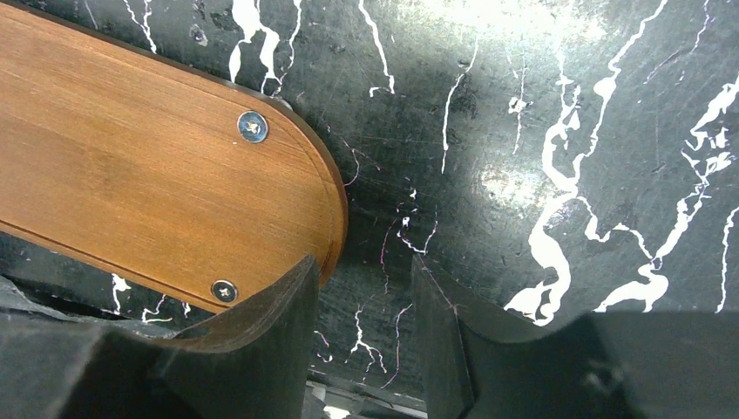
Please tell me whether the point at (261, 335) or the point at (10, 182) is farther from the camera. point at (10, 182)
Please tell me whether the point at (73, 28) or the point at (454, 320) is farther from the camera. point at (73, 28)
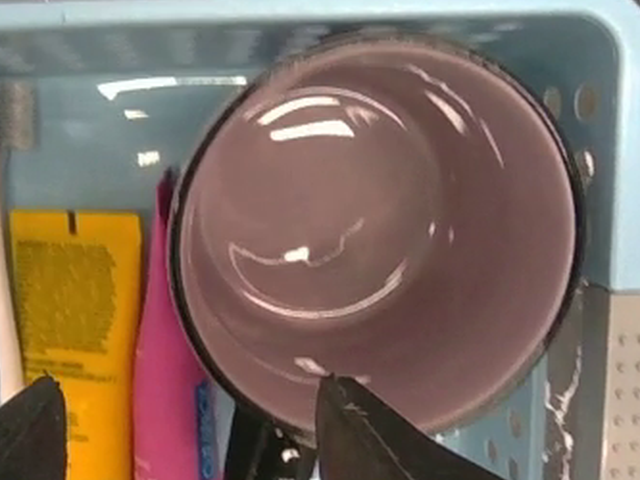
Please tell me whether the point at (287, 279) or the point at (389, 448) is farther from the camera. point at (287, 279)
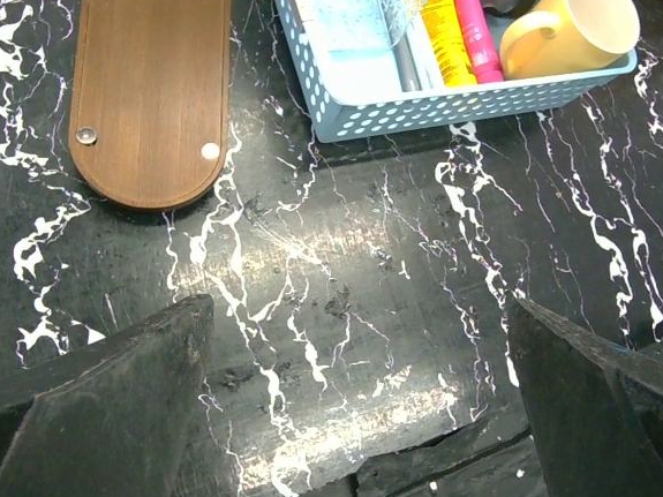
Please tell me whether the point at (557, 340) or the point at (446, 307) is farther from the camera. point at (446, 307)
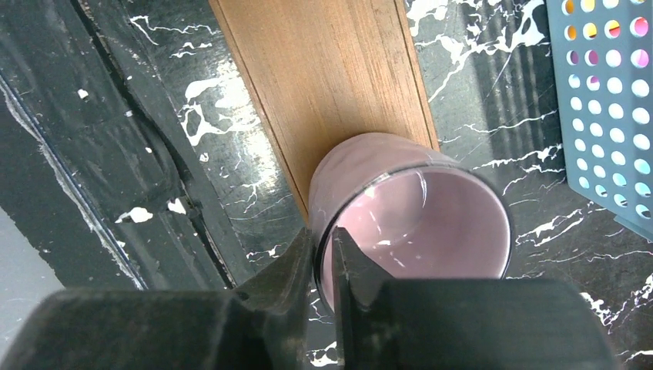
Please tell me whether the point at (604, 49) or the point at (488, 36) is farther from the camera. point at (488, 36)
